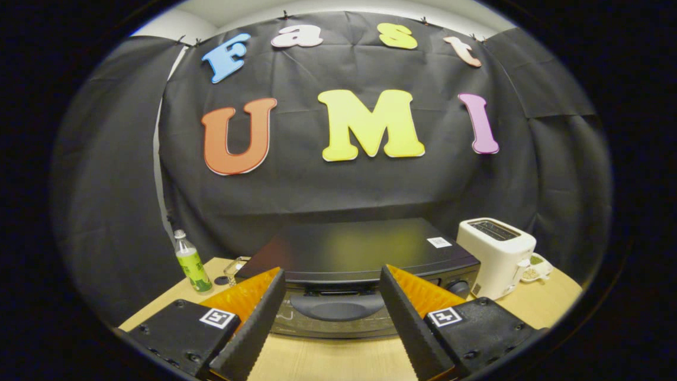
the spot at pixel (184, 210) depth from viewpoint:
60 cm
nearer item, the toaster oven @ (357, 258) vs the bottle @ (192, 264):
the toaster oven
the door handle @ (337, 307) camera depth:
17 cm
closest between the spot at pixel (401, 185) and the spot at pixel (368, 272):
the spot at pixel (368, 272)
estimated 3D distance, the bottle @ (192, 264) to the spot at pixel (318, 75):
81 cm
